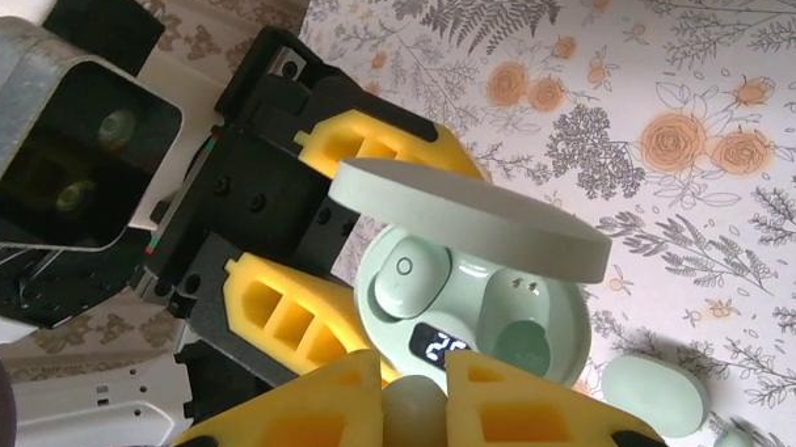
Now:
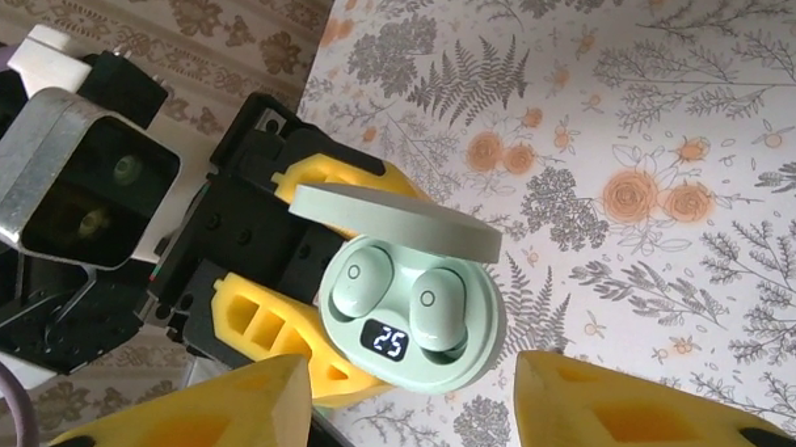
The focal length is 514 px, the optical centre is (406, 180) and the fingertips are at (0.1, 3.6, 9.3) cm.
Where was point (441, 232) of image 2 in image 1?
[531, 242]
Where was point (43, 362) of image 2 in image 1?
[23, 317]
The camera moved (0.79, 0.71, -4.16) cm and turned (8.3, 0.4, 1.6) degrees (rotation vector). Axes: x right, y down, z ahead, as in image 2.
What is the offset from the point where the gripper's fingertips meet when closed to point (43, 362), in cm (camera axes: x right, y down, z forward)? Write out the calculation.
Same point in image 1: (23, 317)
Lens distortion: small
Corrected for the turn = (23, 317) rotated by (-8.3, -0.4, -1.6) degrees = (2, 413)
Parallax in y = 413 - 362 = 51 px
Pixels from centre = 413 - 180 = 233 px
Depth = (focal length * move down - pixels from centre * move ahead) / parallax = (514 * 0.71 - 233 * (-4.16)) / 51 = (364.94 - (-969.28)) / 51 = 1334.22 / 51 = 26.2 cm
Right of the camera ≈ -18.8 cm
Down from the camera ≈ 9.4 cm
From the fingertips = (right, down, depth) - fingertips = (-18.8, 9.4, 26.2) - (0.1, 3.6, 9.3) = (-18.9, 5.8, 16.9) cm
Is that point where the fingertips would close? no
